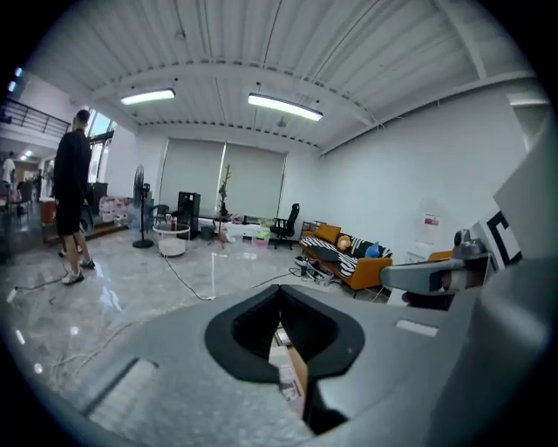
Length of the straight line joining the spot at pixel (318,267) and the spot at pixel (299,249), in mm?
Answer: about 1147 mm
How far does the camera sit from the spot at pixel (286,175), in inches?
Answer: about 136.8 in
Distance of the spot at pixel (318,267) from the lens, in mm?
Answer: about 2048 mm
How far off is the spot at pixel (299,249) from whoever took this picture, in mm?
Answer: about 3185 mm
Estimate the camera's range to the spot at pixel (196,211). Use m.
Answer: about 2.752 m
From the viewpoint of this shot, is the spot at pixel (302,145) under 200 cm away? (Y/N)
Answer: N
